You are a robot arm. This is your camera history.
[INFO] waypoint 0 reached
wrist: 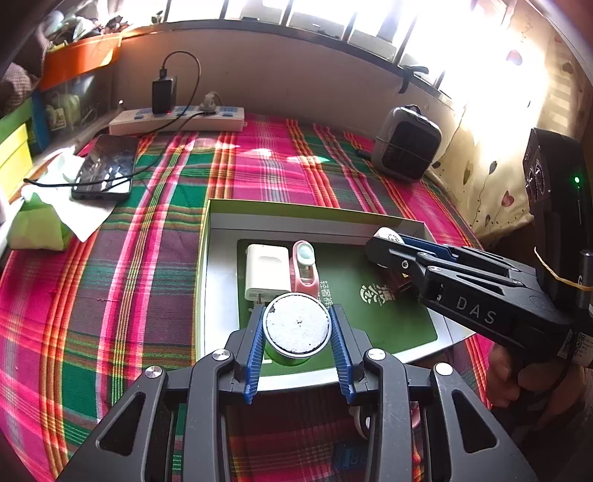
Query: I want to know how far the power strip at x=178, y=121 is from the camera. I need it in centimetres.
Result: 30
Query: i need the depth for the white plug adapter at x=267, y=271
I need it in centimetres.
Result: 17
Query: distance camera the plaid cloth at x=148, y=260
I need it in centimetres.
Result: 16
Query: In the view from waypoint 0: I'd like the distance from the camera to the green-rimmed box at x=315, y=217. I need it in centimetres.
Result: 21
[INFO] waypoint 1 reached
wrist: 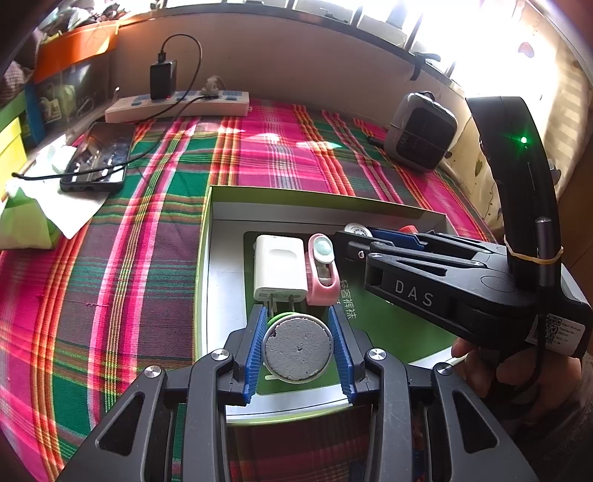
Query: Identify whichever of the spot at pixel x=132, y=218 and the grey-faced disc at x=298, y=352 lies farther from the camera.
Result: spot at pixel x=132, y=218
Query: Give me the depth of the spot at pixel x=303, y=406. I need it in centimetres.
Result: 11
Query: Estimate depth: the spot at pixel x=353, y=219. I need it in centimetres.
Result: 20
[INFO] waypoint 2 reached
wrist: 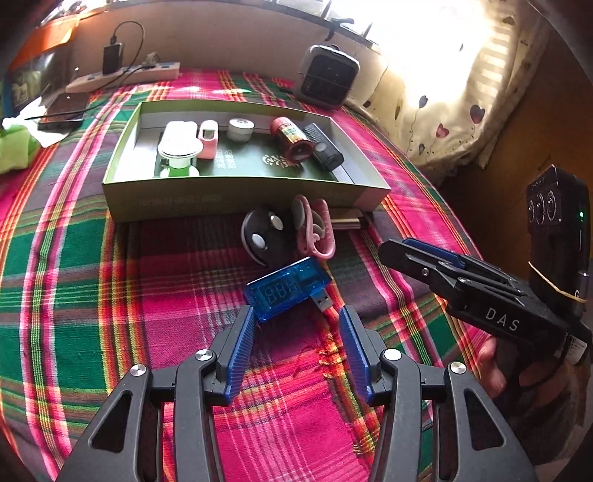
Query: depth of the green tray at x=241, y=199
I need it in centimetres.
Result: 15
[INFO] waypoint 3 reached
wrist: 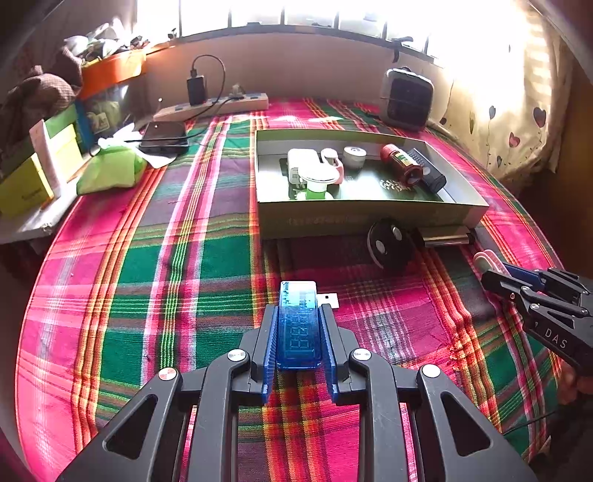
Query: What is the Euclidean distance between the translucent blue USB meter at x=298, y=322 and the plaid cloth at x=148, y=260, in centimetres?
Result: 13
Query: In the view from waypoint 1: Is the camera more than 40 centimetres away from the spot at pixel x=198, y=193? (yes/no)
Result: No.
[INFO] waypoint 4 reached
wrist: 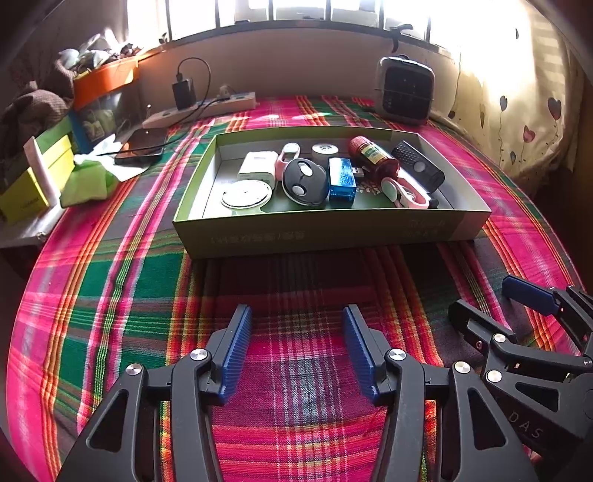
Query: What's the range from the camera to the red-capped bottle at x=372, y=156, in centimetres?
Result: 19
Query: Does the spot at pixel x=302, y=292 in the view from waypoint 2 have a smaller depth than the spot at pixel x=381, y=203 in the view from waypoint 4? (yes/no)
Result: Yes.
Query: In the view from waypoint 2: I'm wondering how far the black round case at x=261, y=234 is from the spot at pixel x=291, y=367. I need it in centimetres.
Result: 8
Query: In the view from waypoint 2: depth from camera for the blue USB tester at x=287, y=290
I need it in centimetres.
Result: 13
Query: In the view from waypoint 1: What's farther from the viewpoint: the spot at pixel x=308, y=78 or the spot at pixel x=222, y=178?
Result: spot at pixel x=308, y=78
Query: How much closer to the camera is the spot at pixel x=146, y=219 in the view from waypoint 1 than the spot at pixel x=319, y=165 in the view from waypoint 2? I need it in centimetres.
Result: 9
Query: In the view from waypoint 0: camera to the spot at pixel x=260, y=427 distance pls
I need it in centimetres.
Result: 11
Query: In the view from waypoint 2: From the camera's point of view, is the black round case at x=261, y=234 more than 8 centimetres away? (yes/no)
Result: Yes.
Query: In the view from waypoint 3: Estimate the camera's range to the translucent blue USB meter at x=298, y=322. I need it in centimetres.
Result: 11
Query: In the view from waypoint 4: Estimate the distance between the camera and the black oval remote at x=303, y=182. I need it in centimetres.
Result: 18
